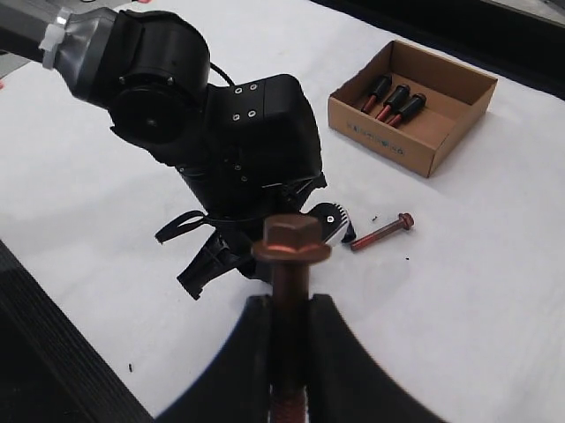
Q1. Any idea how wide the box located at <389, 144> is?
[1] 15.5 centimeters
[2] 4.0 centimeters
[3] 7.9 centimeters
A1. [1]

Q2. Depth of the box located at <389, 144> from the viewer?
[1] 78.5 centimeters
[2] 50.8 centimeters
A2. [2]

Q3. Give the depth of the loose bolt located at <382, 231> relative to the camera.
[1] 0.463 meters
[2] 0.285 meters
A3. [1]

